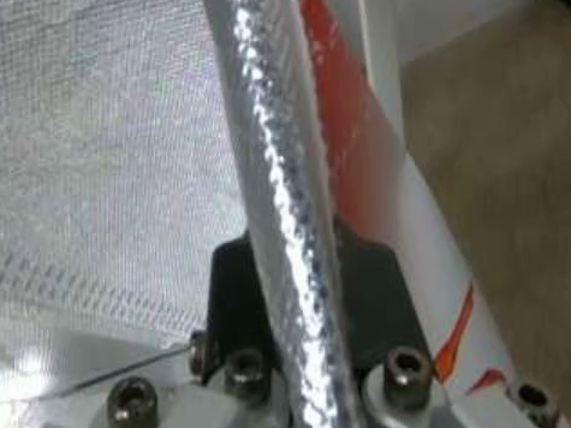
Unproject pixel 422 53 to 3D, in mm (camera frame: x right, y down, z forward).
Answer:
(339, -302, 1487)

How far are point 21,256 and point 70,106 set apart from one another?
42 mm

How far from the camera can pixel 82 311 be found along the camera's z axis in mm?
197

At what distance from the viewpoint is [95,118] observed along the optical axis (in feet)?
0.587

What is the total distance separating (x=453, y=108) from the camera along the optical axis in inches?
52.18

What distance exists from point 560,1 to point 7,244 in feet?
4.948

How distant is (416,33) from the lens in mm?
1460

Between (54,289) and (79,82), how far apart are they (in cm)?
5.5

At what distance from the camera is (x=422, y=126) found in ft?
4.329

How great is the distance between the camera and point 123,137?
182mm

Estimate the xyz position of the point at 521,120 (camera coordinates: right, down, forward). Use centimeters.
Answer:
(48.0, -14.4, 123.1)

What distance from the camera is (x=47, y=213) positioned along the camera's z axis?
0.603ft

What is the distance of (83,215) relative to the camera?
187mm

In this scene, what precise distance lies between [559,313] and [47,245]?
91.8 centimetres

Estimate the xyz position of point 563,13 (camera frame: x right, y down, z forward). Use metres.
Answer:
(0.645, -0.352, 1.404)

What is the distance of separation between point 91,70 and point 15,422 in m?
0.102

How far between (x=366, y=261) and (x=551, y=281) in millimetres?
954

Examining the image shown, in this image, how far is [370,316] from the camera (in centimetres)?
11.3
